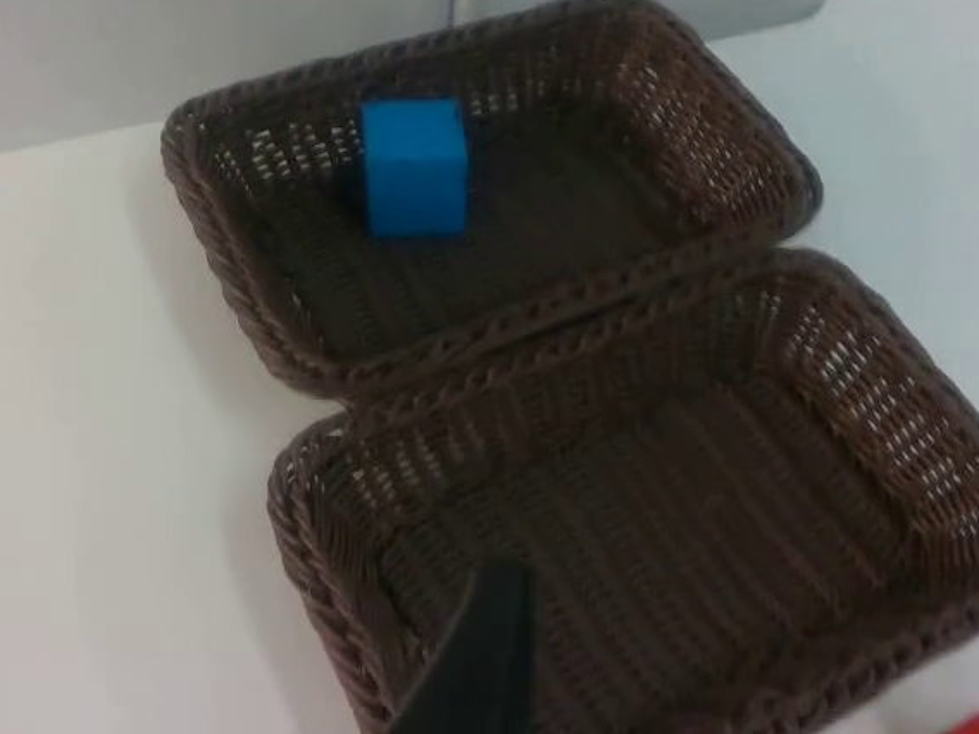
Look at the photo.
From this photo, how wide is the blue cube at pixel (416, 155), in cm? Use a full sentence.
The blue cube at pixel (416, 155) has a width of 4.9 cm.
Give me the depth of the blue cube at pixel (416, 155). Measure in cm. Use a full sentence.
Relative to the camera, the blue cube at pixel (416, 155) sits at a depth of 51.4 cm.
